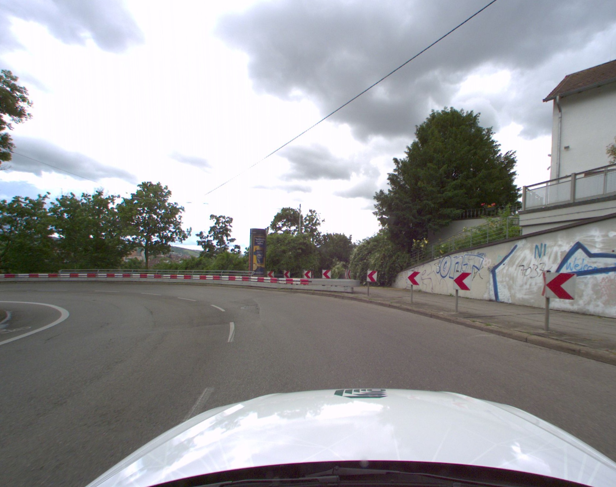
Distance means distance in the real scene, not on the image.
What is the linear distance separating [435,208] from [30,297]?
92.1 ft

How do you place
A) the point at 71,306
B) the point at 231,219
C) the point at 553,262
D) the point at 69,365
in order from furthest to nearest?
the point at 231,219 → the point at 71,306 → the point at 553,262 → the point at 69,365

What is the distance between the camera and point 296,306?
42.8 ft

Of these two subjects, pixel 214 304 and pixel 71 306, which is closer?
pixel 214 304

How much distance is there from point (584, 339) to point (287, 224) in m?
41.9

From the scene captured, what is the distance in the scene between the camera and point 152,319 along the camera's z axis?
39.9 feet

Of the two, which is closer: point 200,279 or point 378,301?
point 378,301

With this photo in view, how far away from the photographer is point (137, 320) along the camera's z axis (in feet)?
39.9

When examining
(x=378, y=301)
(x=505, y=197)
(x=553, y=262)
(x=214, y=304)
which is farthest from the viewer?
(x=505, y=197)

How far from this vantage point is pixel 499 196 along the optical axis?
64.1 ft

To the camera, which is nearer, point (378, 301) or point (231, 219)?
point (378, 301)

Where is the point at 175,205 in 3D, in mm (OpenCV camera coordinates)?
(-15053, -4152, 40041)

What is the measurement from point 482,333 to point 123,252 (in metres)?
43.4

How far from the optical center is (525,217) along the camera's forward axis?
1095 centimetres

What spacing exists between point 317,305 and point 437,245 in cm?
761

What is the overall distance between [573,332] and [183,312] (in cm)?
1308

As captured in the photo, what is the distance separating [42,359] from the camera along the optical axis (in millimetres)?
6964

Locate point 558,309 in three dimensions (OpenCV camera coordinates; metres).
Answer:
(7.77, 1.99, 8.55)

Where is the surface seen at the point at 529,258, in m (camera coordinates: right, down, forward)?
(7.76, 0.49, 9.95)

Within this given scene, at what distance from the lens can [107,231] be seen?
40816 millimetres

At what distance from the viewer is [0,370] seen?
21.2 feet

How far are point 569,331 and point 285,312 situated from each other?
8532 millimetres

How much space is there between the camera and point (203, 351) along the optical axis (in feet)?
21.9
